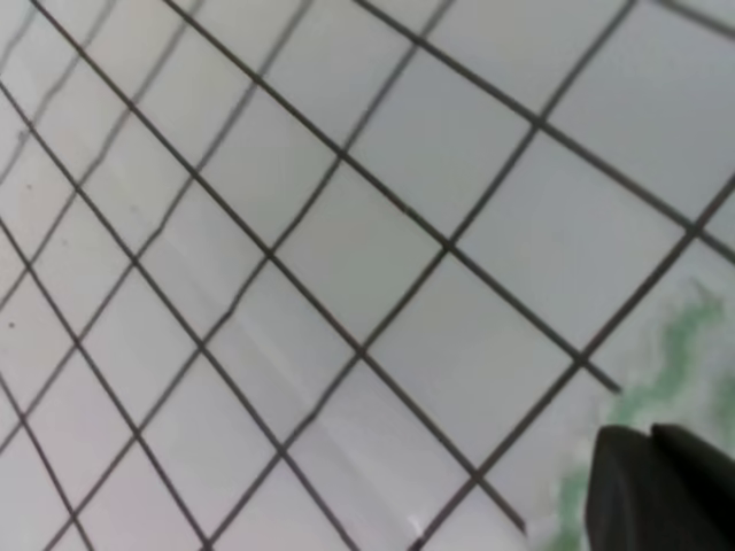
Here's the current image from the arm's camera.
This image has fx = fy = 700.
The spot at (62,198) — depth, in centimetres? -> 27.3
How far apart, point to point, are the spot at (563,234) and the spot at (62,198), in centimetres? -> 19.3
Say the depth of the spot at (620,408). (in centimetres) -> 16.9
What is the Euclidean distance between the spot at (80,96) and the spot at (347,411), in centimetres? -> 17.5
Find the real distance, not the image one, between the spot at (620,408) and the spot at (505,379). (in centimetres) -> 2.7
camera to the spot at (505,379) longer than camera to the spot at (80,96)? -> No
How far is the spot at (563,234) from where the picture was taken, in centimetres? -> 17.7
